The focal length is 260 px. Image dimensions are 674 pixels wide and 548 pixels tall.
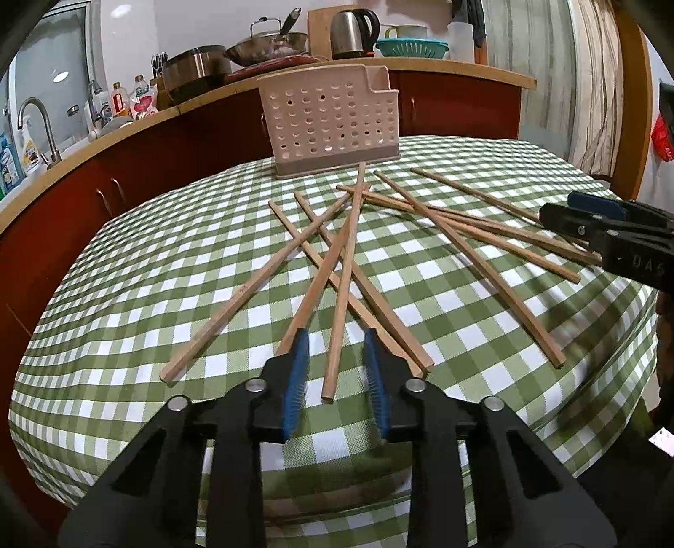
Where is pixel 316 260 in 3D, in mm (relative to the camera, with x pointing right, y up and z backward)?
(-15, 9, -184)

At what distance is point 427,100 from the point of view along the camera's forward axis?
1.809ft

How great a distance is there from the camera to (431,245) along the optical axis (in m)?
0.187

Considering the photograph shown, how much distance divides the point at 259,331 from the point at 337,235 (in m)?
0.096

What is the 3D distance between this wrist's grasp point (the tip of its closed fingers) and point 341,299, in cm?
2.6

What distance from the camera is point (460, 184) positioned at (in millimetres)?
258

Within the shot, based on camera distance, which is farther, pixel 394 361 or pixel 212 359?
pixel 212 359

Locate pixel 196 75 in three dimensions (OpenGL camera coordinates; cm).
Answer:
(-52.2, 72.7, -64.4)

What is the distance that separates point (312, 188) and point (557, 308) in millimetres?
273

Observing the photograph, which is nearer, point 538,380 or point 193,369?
point 538,380

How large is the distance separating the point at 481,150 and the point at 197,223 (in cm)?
46.4

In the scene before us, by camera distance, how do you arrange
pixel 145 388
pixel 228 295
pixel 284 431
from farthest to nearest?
pixel 228 295 > pixel 145 388 > pixel 284 431

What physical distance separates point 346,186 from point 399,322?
0.179 meters

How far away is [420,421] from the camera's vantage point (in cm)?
6.3

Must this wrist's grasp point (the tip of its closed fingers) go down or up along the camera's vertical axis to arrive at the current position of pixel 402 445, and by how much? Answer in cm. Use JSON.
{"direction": "down", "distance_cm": 3.8}

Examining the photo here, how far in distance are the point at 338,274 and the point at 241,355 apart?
81 mm

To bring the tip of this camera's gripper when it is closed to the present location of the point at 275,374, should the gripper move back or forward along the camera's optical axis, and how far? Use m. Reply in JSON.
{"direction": "back", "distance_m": 0.045}

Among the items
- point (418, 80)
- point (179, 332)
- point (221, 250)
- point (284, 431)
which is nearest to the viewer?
point (284, 431)

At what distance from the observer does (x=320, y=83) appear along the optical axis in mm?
251

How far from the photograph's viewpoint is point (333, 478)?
8.2 centimetres

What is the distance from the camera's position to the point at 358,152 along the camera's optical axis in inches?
12.76

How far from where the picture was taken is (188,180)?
2.501ft

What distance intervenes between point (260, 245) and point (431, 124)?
631 millimetres

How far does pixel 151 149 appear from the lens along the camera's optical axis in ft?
1.864

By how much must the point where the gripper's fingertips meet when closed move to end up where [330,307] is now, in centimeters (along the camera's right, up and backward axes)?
(-0.4, 1.4, -2.4)

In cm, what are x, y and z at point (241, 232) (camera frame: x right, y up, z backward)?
(-9.3, 3.9, -23.6)

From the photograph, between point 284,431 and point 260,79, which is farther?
point 260,79
